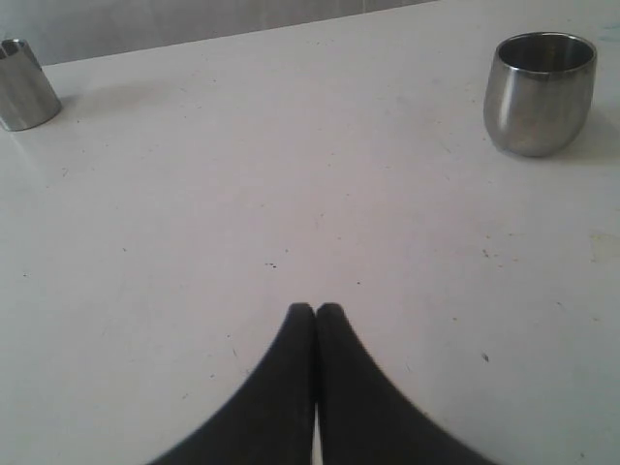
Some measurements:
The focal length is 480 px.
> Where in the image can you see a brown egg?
not in this picture
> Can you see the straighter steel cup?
yep
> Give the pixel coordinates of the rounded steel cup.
(540, 92)
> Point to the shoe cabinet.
not visible
